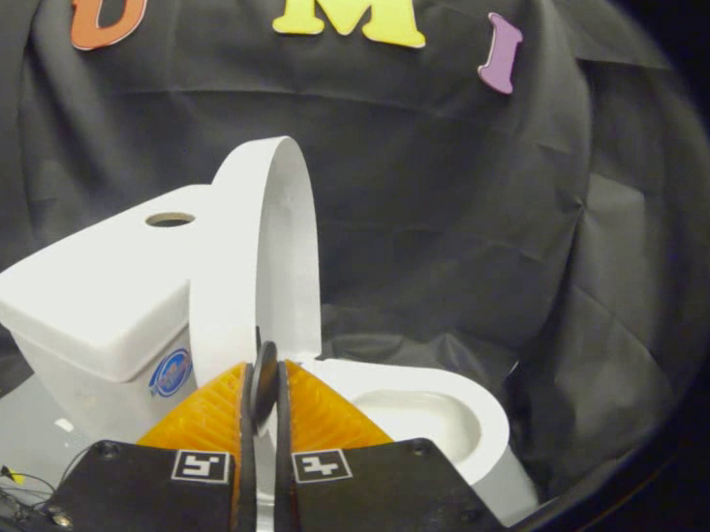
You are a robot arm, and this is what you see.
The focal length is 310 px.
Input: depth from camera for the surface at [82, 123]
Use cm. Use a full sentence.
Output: The camera sees the surface at [82, 123] at a depth of 56cm.
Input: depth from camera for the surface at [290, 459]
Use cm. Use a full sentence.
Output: The camera sees the surface at [290, 459] at a depth of 7cm.
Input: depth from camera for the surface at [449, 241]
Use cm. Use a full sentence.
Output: The camera sees the surface at [449, 241] at a depth of 104cm.
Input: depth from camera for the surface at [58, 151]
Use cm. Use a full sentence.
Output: The camera sees the surface at [58, 151] at a depth of 58cm.
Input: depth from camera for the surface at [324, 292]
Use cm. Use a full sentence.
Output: The camera sees the surface at [324, 292] at a depth of 112cm.
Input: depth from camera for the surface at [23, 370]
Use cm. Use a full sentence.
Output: The camera sees the surface at [23, 370] at a depth of 52cm.
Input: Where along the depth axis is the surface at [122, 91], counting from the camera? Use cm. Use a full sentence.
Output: Along the camera's viewing axis, the surface at [122, 91] is 57cm out.
